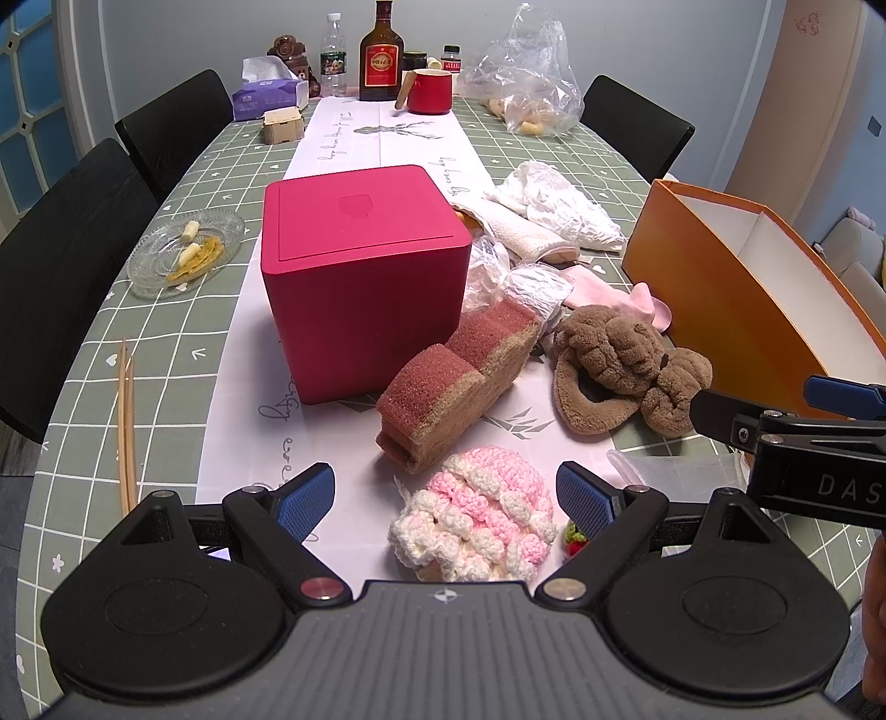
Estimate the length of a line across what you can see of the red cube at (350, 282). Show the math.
Actual size ~ 11.4 cm
Edges: (268, 298), (469, 260)
Apparent size = sqrt((469 - 268)**2 + (298 - 260)**2) = 205 px
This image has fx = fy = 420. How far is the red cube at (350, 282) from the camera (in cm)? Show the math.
Distance from the camera = focal length * actual size / apparent size = 420 * 11.4 / 205 = 23.4 cm
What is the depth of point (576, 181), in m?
0.576
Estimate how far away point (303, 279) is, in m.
0.203
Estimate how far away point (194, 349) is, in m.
0.306
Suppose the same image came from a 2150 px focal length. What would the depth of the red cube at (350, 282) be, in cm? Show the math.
Distance from the camera = focal length * actual size / apparent size = 2150 * 11.4 / 205 = 119.6 cm
